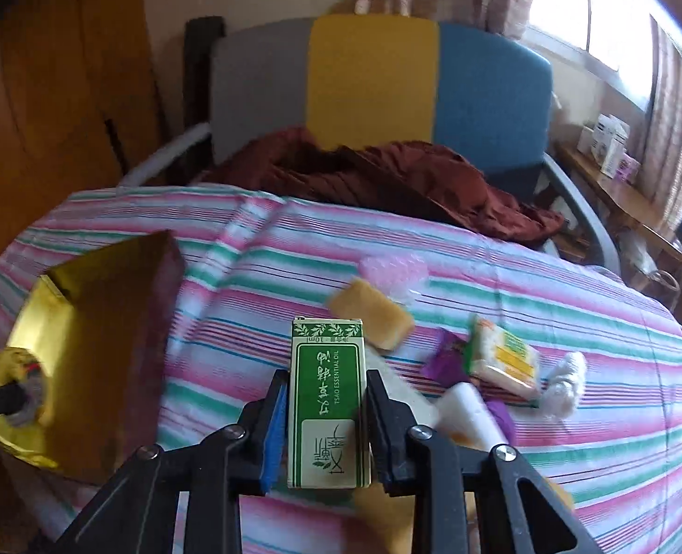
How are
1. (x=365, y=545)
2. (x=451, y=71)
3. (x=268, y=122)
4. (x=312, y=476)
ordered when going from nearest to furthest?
(x=312, y=476) → (x=365, y=545) → (x=451, y=71) → (x=268, y=122)

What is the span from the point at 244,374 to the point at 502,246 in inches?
14.36

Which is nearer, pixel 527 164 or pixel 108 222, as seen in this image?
pixel 108 222

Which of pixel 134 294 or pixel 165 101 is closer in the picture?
pixel 134 294

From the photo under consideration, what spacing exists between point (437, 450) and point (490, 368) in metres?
0.166

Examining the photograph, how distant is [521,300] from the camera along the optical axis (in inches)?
11.69

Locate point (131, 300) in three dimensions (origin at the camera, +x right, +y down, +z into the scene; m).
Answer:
(-0.256, 0.024, 0.283)

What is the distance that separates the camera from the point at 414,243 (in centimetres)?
35.4

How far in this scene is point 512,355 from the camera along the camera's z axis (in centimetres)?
21.1

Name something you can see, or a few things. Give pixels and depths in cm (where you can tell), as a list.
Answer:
- purple wrapper (447, 361): 21.8 cm
- armchair (379, 83): 69.0 cm
- snack pack (505, 361): 20.5 cm
- white wad (566, 382): 19.2 cm
- striped cloth (566, 466)
- maroon garment (379, 176): 46.2 cm

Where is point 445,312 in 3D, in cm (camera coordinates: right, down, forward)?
(10.9, 3.6, 28.4)

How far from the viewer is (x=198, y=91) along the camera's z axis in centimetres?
84.5

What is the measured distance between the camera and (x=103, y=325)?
10.13 inches

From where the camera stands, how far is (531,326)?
27.3cm

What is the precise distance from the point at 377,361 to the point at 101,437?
0.272 m

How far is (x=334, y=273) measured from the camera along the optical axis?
317 mm

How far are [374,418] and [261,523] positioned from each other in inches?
6.13

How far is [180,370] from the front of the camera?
22.9 cm
